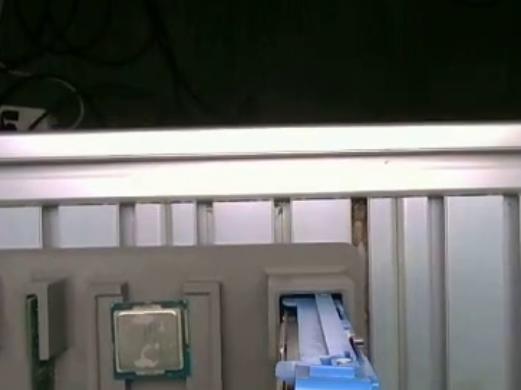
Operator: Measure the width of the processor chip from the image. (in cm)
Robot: Around 3.5 cm.
